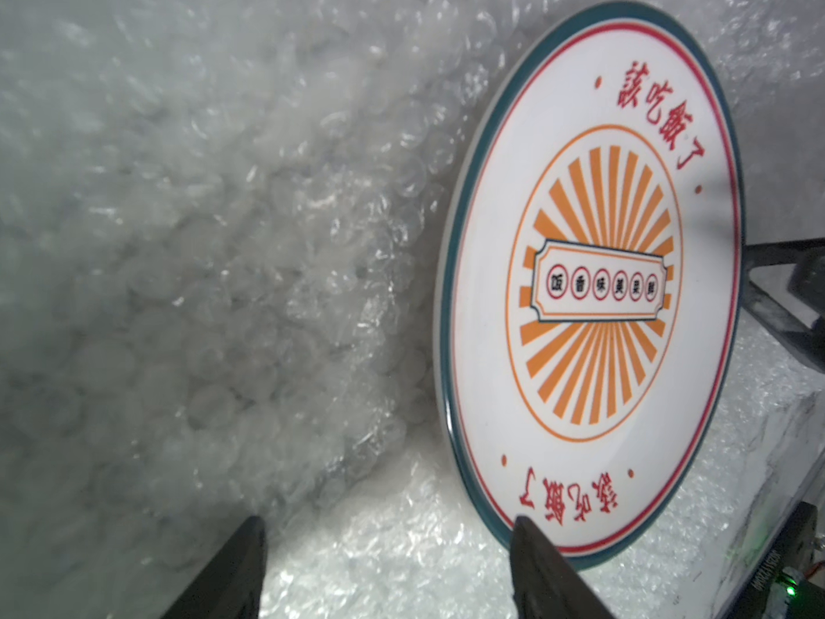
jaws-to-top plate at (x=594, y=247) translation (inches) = right 3, then up 2, then forward 3
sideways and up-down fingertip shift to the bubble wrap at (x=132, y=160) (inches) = left 2, then up 3
